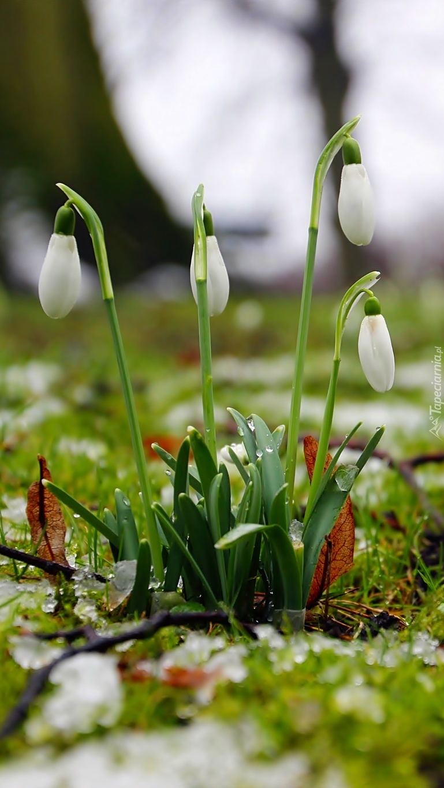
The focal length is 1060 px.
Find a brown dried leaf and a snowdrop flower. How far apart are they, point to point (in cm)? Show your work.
Brown dried leaf: at (335, 536), depth ≈ 27.3 cm
Snowdrop flower: at (60, 268), depth ≈ 24.2 cm
Offset in the image plane ≈ 9.2 cm
Depth offset = 27.3 - 24.2 = 3.1 cm
Straight-line distance = √(offset in the image plane² + depth offset²) = √(9.2² + 3.1²) = 9.7 cm
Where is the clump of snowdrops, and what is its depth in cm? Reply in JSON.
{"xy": [204, 499], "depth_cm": 25.9}
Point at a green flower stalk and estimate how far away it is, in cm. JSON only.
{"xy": [123, 369], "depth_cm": 25.3}
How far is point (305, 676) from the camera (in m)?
0.22
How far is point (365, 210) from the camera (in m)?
0.24
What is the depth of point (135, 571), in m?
0.25
